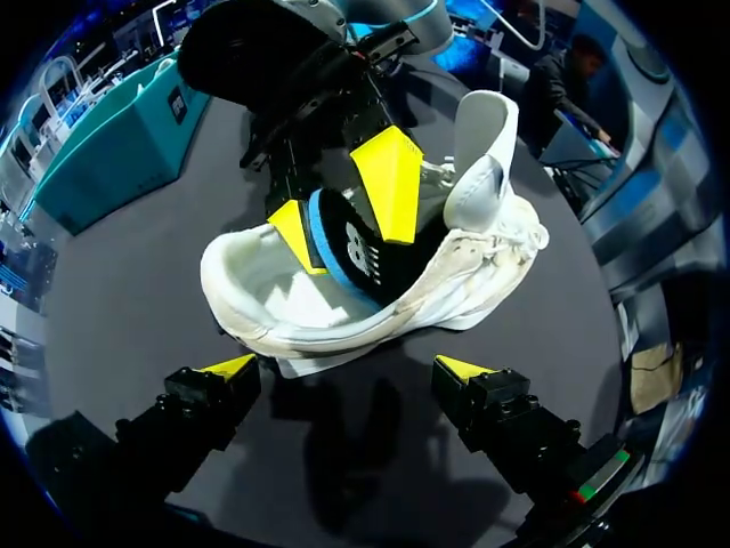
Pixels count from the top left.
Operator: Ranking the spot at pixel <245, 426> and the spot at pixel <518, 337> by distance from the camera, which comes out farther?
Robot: spot at pixel <518, 337>
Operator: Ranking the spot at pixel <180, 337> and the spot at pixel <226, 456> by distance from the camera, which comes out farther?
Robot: spot at pixel <180, 337>
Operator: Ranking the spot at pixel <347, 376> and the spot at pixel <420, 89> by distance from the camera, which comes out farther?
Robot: spot at pixel <420, 89>
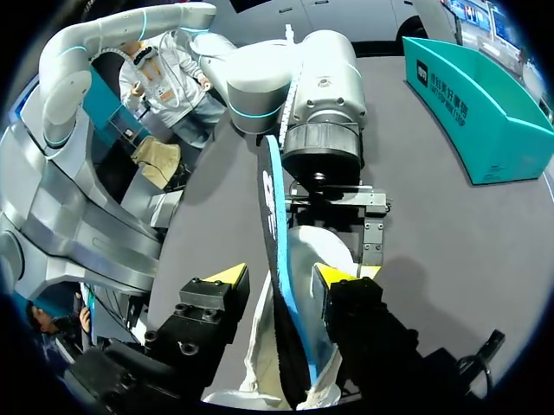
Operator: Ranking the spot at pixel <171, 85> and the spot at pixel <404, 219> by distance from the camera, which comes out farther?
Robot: spot at pixel <171, 85>
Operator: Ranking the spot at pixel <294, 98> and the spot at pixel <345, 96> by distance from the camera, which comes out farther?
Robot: spot at pixel <294, 98>
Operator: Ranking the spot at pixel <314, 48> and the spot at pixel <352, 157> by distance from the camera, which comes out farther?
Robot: spot at pixel <314, 48>
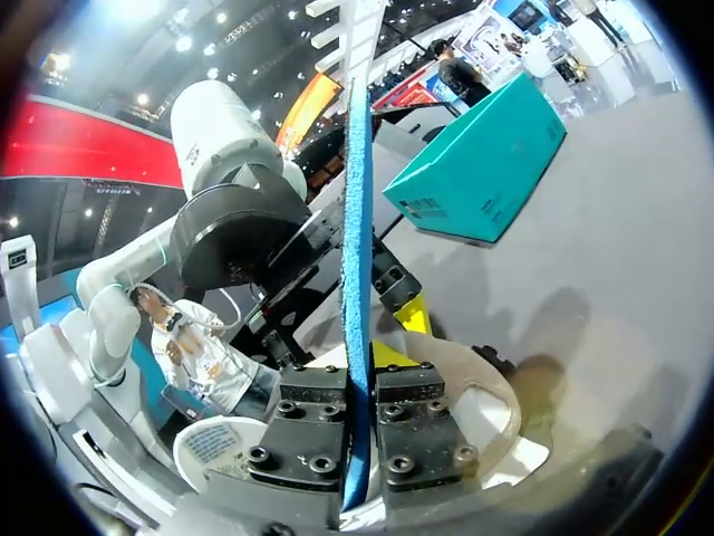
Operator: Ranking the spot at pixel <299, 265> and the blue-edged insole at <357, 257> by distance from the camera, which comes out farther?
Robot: spot at pixel <299, 265>
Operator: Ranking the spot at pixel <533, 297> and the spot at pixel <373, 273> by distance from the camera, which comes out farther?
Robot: spot at pixel <533, 297>
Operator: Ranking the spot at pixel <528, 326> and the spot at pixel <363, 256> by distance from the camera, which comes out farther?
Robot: spot at pixel <528, 326>
